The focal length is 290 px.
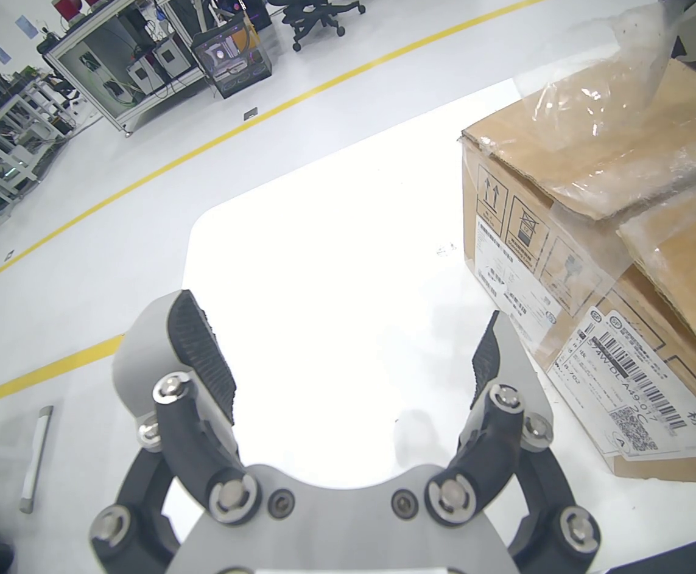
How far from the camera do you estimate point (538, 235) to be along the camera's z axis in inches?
6.84

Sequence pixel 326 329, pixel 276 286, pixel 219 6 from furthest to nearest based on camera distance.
pixel 219 6, pixel 276 286, pixel 326 329

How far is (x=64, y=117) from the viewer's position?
376.6 cm

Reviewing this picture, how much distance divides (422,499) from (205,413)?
59 mm

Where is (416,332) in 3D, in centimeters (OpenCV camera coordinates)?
(7.5, 5.0, 31.4)

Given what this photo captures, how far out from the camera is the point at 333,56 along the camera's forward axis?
215.0 centimetres

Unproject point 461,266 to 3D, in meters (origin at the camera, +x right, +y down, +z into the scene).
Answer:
(0.130, -0.024, 0.335)

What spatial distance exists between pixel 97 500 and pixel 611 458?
5.167 ft

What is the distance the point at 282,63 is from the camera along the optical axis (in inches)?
93.95

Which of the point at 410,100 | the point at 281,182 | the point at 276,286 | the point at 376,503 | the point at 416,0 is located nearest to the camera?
the point at 376,503

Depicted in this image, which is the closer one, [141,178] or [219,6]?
[141,178]

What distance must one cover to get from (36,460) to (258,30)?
4.050m

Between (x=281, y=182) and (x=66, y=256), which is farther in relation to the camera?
(x=66, y=256)

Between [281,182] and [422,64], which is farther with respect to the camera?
[422,64]

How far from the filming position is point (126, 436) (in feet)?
3.634

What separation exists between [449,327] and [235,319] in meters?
0.285

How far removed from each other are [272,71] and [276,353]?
109.43 inches

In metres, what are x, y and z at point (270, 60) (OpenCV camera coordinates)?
(-0.675, -1.961, 2.502)

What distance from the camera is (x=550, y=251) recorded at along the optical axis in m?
0.169

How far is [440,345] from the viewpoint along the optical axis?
29.9cm

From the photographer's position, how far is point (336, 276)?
387 millimetres

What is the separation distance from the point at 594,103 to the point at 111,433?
1.664 m

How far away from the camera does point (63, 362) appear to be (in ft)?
4.742
